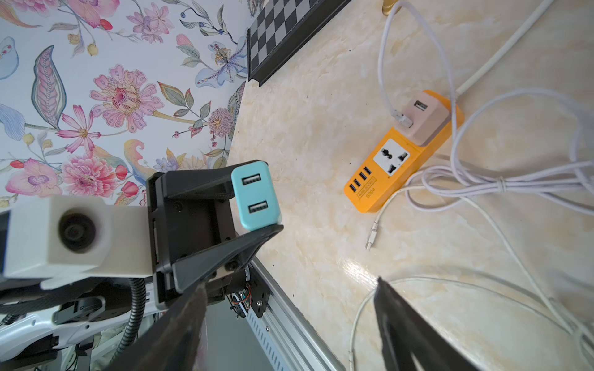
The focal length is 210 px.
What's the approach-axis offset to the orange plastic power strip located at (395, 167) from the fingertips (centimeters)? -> around 17.5 cm
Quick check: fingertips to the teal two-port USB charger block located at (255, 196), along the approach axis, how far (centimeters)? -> around 4.6 cm
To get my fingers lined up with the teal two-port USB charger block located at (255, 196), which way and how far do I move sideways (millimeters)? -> left by 22 mm
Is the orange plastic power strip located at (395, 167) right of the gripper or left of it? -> right
